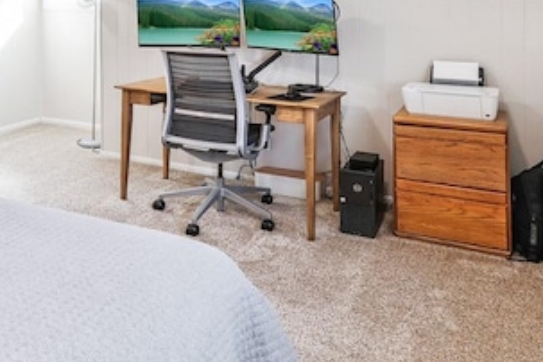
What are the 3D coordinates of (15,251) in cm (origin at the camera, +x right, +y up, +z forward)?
(-60, -17, 148)

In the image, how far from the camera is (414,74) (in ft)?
13.2

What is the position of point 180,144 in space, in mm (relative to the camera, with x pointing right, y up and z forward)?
(-535, 215, 3754)

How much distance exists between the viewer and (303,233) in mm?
3654

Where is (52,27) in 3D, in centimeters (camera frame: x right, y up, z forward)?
(-213, 149, 607)

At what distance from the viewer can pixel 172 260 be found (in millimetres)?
1491

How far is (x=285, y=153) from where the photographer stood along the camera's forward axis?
4.44m

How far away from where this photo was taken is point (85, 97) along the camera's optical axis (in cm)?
604

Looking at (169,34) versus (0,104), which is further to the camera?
(0,104)

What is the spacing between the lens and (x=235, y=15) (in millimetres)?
4191

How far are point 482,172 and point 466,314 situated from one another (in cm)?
91

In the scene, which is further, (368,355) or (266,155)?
(266,155)

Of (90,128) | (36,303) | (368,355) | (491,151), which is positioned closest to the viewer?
(36,303)

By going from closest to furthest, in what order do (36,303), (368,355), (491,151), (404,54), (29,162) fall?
(36,303), (368,355), (491,151), (404,54), (29,162)

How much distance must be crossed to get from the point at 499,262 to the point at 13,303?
2.66 m

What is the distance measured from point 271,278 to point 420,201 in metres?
0.99

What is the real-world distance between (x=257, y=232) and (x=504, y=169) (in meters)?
1.29

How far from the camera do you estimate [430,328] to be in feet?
8.71

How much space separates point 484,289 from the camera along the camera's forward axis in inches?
120

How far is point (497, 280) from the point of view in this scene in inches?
124

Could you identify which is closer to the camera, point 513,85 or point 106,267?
point 106,267

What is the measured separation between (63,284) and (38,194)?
304 centimetres

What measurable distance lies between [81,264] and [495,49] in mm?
3107
